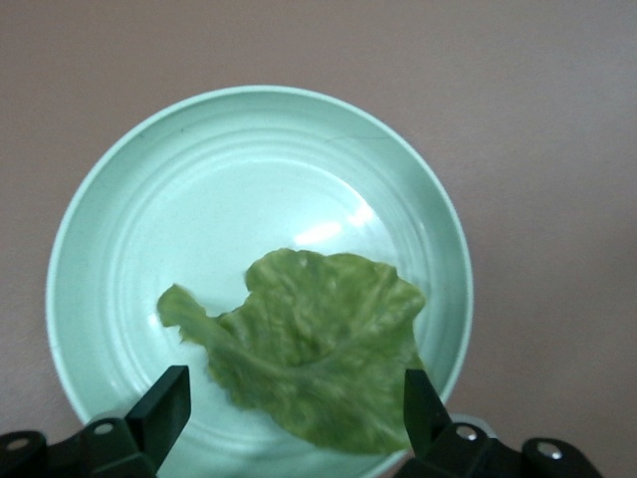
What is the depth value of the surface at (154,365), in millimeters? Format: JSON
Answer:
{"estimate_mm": 180}
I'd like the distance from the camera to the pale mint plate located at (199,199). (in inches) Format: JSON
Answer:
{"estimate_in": 7.9}
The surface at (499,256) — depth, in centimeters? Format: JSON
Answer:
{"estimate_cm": 23.9}
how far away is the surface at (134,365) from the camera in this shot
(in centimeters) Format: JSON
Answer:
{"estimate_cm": 17.7}
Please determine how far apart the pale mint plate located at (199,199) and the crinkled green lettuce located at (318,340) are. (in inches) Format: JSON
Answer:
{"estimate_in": 3.7}
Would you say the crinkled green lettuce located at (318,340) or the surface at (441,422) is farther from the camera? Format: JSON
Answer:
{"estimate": "crinkled green lettuce located at (318,340)"}
